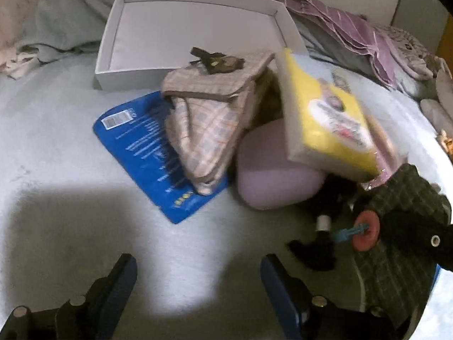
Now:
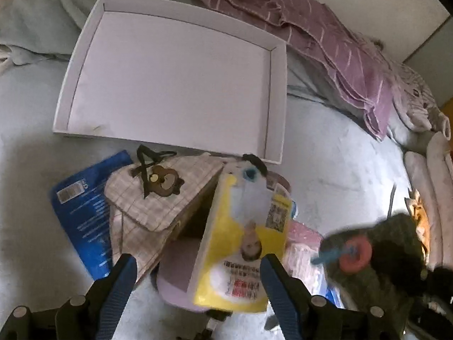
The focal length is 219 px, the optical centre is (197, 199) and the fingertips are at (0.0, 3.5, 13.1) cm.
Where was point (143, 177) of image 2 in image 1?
[203, 65]
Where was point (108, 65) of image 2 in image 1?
[139, 35]
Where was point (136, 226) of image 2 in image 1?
[205, 100]
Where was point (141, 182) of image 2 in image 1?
[202, 69]
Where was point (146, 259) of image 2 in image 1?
[223, 133]
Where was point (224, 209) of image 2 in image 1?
[293, 66]
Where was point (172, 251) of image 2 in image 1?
[249, 142]
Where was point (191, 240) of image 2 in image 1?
[267, 124]
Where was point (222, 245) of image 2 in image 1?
[307, 89]
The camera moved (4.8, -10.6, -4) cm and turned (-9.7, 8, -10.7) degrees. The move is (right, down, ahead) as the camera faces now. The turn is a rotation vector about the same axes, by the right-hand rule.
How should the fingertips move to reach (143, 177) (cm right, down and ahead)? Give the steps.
Match in image 1: (203, 65)
Lens distortion: too large to triangulate
Depth ≈ 16.4 cm
Right of the camera = (x - centre x) · depth / focal length = (143 - 197) · 16.4 / 219 = -4.0 cm
Down from the camera = (y - centre y) · depth / focal length = (177 - 199) · 16.4 / 219 = -1.6 cm
Offset = (right, down, depth) - fingertips = (-4.0, -1.6, 16.4) - (0.0, 3.5, 13.1) = (-4.0, -5.1, 3.3) cm
Is that point where the fingertips would close? no
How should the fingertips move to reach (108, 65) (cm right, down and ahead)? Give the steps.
Match in image 1: (139, 35)
Lens distortion: too large to triangulate
Depth ≈ 21.4 cm
Right of the camera ≈ -10.8 cm
Down from the camera ≈ -16.4 cm
Offset = (right, down, depth) - fingertips = (-10.8, -16.4, 21.4) - (0.0, 3.5, 13.1) = (-10.8, -19.9, 8.3) cm
Is that point where the fingertips would close? no
